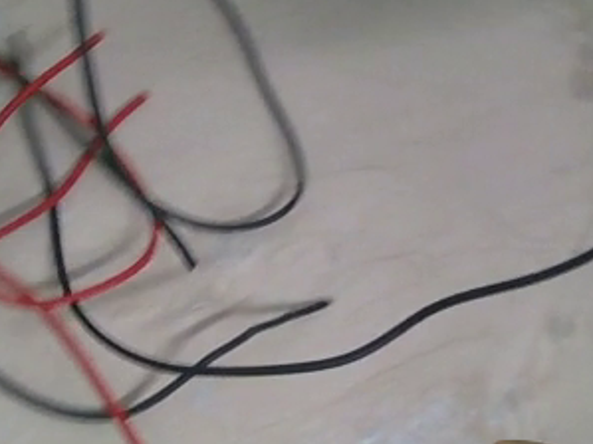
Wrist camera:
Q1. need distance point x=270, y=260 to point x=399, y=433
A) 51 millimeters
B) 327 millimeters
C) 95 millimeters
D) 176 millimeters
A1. C)

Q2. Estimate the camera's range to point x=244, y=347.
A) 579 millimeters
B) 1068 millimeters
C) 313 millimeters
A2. C)

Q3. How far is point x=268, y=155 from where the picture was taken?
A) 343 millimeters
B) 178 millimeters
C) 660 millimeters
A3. A)

